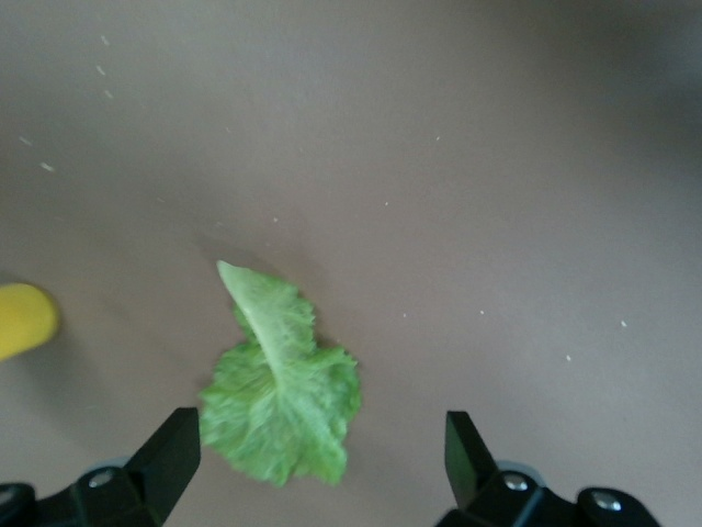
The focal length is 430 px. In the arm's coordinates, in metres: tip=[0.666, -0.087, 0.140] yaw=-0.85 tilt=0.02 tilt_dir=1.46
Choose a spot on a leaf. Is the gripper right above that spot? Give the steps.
Leaf: pixel (281, 400)
Spot straight below the gripper: (339, 327)
Gap right in the picture ≈ -0.040 m
Gap up in the picture ≈ -0.046 m
Picture right, in the arm's axes = (cos(yaw), sin(yaw)) = (cos(-0.85), sin(-0.85)) = (0.660, -0.751)
Picture up, in the arm's axes = (-sin(yaw), cos(yaw)) = (0.751, 0.660)
Move = gap right * picture right + gap up * picture up = -0.040 * (0.660, -0.751) + (-0.046) * (0.751, 0.660) = (-0.061, 0.000) m
New position = tip + move = (0.666, -0.087) + (-0.061, 0.000) = (0.605, -0.087) m
Distance to move = sqrt((-0.061)^2 + 0.000^2) = 0.061 m
Lined up (within 0.02 m)? 0.061 >= 0.02, so no
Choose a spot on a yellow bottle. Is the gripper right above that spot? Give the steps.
Yellow bottle: pixel (27, 310)
Spot straight below the gripper: (339, 327)
Gap right in the picture ≈ -0.209 m
Gap up in the picture ≈ 0.018 m
Picture right, in the arm's axes = (cos(yaw), sin(yaw)) = (cos(-0.85), sin(-0.85)) = (0.660, -0.751)
Picture up, in the arm's axes = (-sin(yaw), cos(yaw)) = (0.751, 0.660)
Move = gap right * picture right + gap up * picture up = -0.209 * (0.660, -0.751) + 0.018 * (0.751, 0.660) = (-0.124, 0.169) m
New position = tip + move = (0.666, -0.087) + (-0.124, 0.169) = (0.542, 0.082) m
Distance to move = sqrt((-0.124)^2 + 0.169^2) = 0.210 m
Lined up (within 0.02 m)? 0.210 >= 0.02, so no
